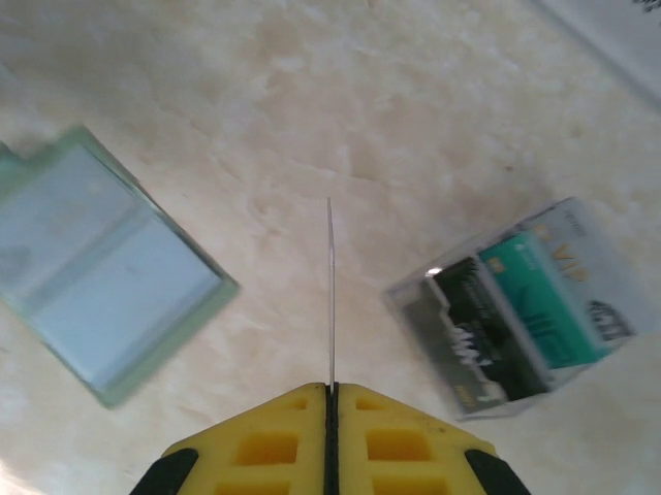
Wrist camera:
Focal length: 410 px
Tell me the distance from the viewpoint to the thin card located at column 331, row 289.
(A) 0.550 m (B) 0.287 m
B
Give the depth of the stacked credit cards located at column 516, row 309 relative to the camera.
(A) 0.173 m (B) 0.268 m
B
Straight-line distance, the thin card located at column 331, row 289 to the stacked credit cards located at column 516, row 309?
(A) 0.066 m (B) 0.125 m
B
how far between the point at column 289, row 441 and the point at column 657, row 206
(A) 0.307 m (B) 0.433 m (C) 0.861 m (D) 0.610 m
B
